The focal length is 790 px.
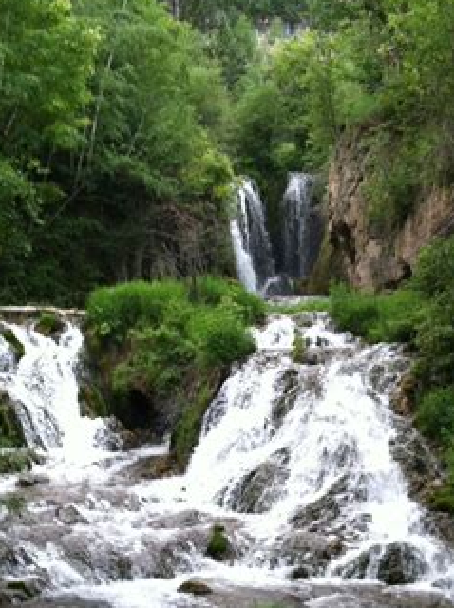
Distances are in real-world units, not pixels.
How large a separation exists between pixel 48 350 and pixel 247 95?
23.2 meters

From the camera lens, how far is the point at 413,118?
20.0 meters

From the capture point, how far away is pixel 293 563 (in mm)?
10396

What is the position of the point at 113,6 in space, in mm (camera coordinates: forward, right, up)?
(28404, -3948, 10250)

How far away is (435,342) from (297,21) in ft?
208

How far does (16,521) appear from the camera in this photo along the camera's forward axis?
1136 centimetres

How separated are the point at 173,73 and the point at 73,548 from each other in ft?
70.9

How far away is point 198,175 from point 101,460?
49.7ft

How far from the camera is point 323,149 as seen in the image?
2712 cm

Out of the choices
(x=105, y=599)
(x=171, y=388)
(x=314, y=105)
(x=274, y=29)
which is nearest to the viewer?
(x=105, y=599)

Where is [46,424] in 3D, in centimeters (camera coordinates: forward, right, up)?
(1686, -386, -259)

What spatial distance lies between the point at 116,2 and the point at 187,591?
2407cm

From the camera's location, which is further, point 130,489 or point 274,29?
point 274,29

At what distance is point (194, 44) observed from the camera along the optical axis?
3747cm

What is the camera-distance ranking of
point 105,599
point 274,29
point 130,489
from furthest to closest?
point 274,29
point 130,489
point 105,599

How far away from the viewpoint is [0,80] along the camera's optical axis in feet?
71.6

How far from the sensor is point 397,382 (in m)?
14.1

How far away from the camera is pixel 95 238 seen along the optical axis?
2706cm

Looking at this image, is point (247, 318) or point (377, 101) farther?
point (377, 101)

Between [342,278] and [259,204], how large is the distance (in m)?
9.68

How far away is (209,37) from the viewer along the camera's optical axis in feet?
167

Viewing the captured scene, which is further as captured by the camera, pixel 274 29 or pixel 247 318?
pixel 274 29

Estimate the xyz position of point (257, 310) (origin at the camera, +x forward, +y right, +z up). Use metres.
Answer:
(18.93, 0.72, -0.18)
